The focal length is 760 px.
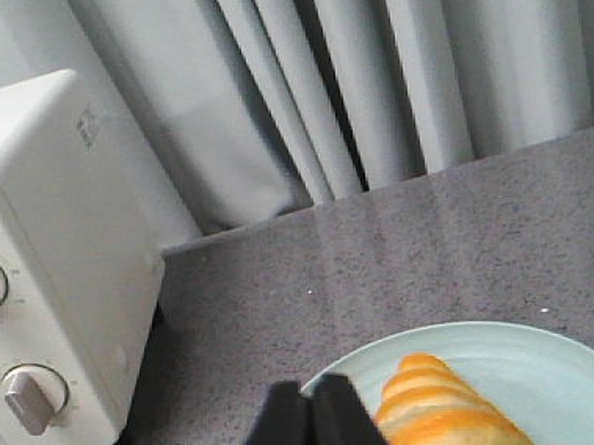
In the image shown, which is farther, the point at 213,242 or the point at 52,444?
the point at 213,242

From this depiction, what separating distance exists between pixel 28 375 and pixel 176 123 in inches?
14.04

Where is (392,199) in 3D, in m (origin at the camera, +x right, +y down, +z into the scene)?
(0.086, -0.020, 0.683)

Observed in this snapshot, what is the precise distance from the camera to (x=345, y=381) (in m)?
0.112

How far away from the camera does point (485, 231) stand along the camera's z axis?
592 mm

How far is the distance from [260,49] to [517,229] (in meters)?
0.270

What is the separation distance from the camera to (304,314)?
0.565 m

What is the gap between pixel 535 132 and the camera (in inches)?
28.50

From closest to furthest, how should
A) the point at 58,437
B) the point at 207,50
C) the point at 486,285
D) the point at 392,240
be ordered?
the point at 58,437
the point at 486,285
the point at 392,240
the point at 207,50

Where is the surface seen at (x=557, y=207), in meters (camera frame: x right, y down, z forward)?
(0.201, -0.012, 0.590)

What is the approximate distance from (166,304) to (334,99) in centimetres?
24.7

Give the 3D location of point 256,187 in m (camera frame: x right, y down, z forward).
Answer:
(-0.040, -0.035, 0.752)

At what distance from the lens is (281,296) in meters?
0.597

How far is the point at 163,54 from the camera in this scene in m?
0.701

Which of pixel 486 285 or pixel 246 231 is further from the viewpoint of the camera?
pixel 246 231

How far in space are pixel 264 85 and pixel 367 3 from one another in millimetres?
117

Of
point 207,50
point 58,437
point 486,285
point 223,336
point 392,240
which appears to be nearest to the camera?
point 58,437

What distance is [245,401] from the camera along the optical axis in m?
0.496

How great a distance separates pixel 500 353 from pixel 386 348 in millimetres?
67

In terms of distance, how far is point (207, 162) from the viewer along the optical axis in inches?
29.29

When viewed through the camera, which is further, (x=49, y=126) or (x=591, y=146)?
(x=591, y=146)

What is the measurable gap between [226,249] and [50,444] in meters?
0.277

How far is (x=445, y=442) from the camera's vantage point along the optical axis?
347 mm
